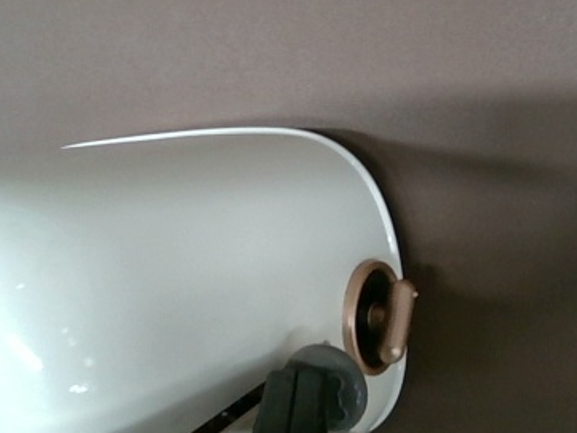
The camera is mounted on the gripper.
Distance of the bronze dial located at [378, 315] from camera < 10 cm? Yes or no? no
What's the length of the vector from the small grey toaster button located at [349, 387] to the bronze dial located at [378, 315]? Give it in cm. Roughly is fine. 5
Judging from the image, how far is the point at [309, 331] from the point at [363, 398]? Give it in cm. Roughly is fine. 3
